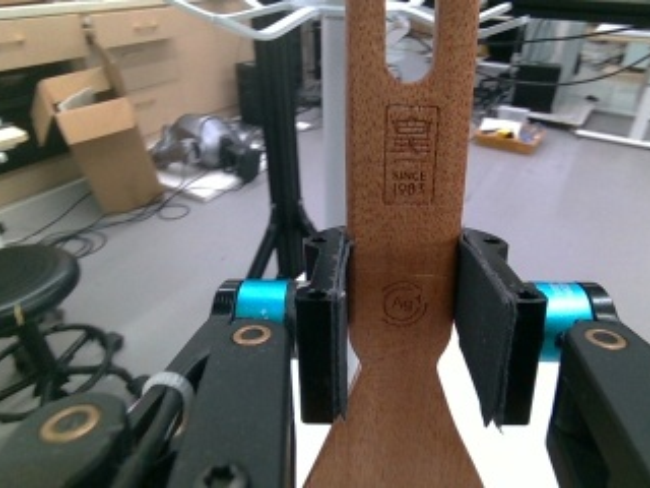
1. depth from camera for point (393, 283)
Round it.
roughly 4 inches
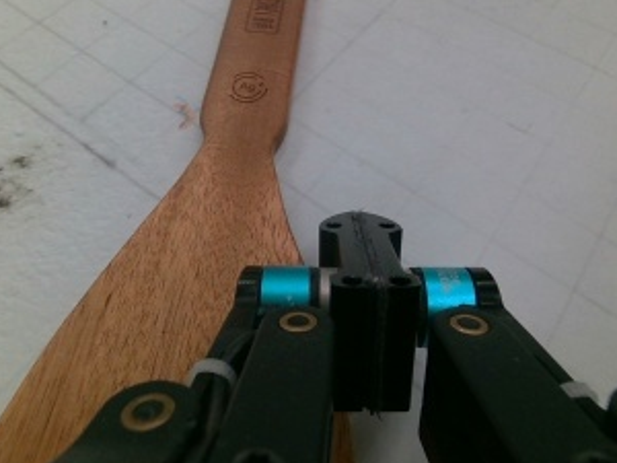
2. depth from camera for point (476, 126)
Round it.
roughly 5 inches
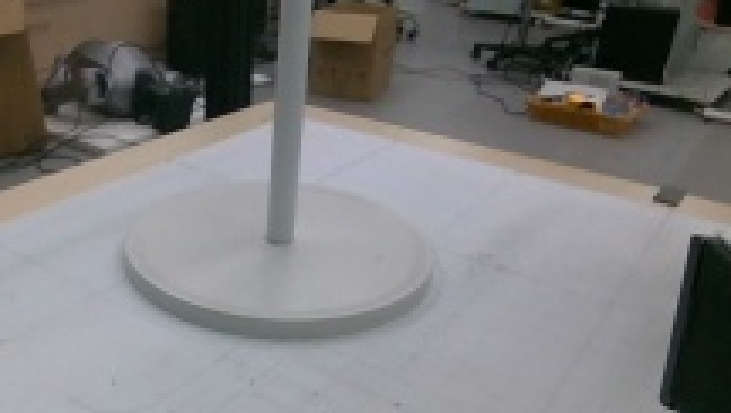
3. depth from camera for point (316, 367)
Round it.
roughly 15 inches
